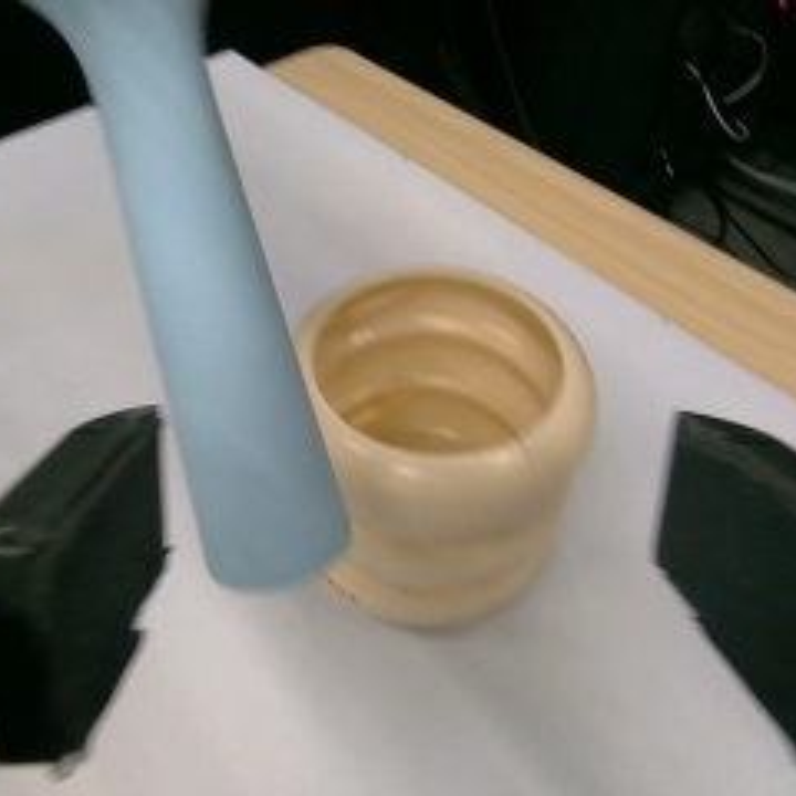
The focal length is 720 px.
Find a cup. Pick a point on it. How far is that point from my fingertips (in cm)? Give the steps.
Where the fingertips would meet: at (397, 440), depth ≈ 11.2 cm
Cup: at (446, 369), depth ≈ 28.1 cm
Ahead = object depth - fingertip depth = 28.1 - 11.2 = 16.9 cm
Right of the fingertips ≈ 3.2 cm
Down from the fingertips ≈ -1.7 cm
Straight-line distance = √(ahead² + right² + down²) = √(16.9² + 3.2² + (-1.7)²) = 17.3 cm
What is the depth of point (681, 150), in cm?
148.9
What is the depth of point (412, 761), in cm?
24.2
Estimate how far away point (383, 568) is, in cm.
23.5
